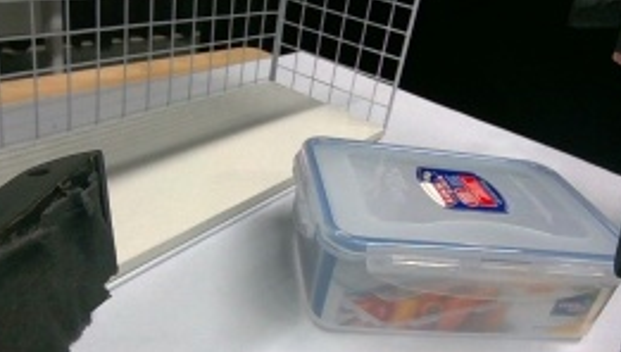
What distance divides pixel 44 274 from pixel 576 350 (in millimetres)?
330

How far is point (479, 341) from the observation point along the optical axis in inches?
12.12

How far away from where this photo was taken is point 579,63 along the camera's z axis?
107.8 centimetres

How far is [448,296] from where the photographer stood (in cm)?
27.7

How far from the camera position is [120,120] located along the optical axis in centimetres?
44.4

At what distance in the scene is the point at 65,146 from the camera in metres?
0.387

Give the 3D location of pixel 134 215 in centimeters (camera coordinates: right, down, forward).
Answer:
(-11.1, 2.5, 32.9)

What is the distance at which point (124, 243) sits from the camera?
304 millimetres

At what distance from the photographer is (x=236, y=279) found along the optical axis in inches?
12.47

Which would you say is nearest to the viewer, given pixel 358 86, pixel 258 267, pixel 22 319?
pixel 22 319

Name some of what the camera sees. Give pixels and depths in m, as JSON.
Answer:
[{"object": "box", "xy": [450, 231], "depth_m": 0.277}]

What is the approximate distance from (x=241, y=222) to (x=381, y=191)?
11.5 centimetres

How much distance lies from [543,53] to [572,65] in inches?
2.51

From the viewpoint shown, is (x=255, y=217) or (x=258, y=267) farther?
(x=255, y=217)

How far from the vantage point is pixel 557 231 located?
11.66 inches

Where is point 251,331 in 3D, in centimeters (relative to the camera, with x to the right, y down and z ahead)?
(-3.2, 8.4, 28.3)

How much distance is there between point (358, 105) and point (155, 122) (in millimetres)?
259
